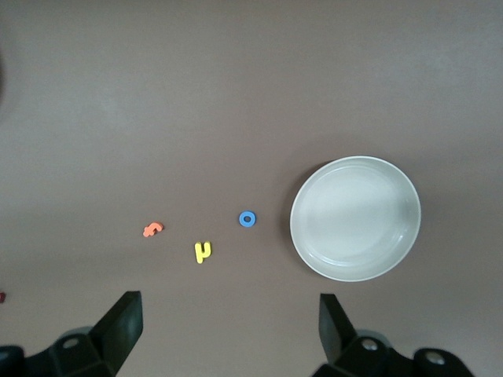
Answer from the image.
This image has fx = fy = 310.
| the plate seen at column 355, row 216 left/right of gripper | right |
| the plate seen at column 355, row 216 camera range | 476 millimeters |
